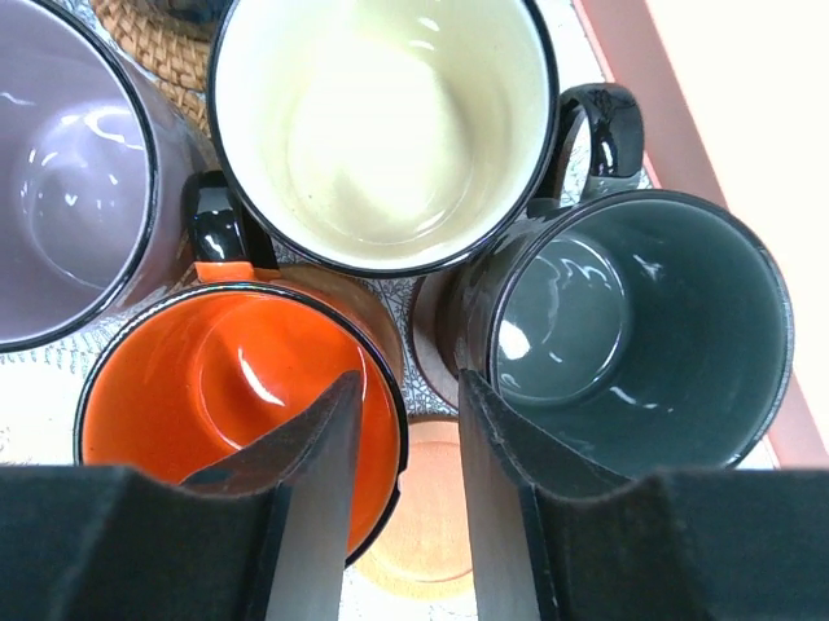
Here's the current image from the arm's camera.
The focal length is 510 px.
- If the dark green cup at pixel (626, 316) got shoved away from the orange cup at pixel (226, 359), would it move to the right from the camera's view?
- yes
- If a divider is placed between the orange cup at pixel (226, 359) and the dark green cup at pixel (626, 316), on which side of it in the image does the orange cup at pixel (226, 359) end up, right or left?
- left
